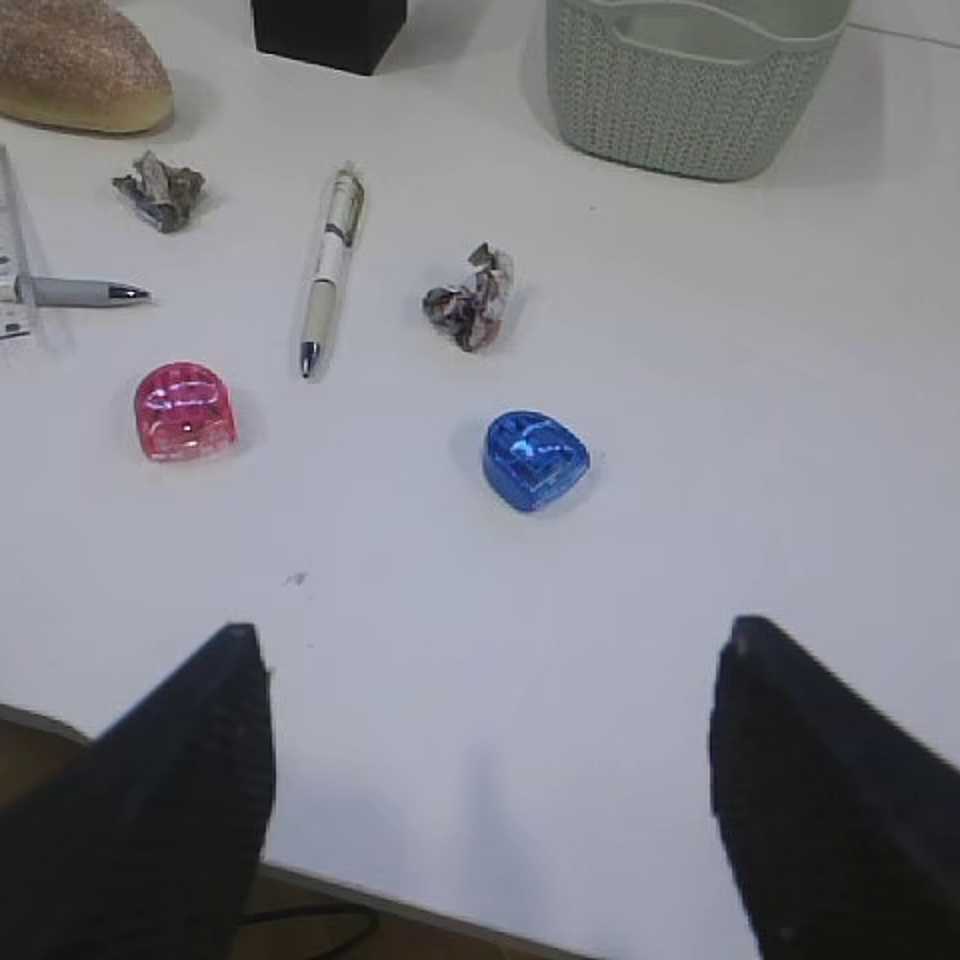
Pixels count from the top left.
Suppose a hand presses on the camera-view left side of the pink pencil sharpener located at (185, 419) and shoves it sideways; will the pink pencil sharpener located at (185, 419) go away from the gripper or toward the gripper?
Toward the gripper.

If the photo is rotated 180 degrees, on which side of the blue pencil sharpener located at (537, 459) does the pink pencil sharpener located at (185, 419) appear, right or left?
Right.

